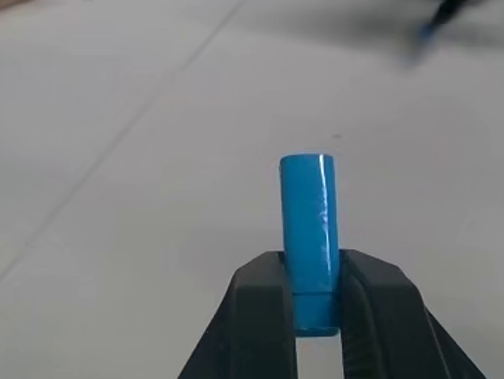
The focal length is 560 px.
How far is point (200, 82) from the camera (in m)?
0.32
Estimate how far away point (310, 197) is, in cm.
9.8
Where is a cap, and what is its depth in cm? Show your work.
Pixel: (307, 233)
Endpoints: (306, 153), (314, 335)
Span in pixels = √((314 - 306)² + (335 - 153)²) = 182 px
Physical span ≈ 3.2 cm
Distance from the camera = focal length · physical span / span in pixels = 560 · 3.2 / 182 = 9.8 cm
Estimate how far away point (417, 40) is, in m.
0.29
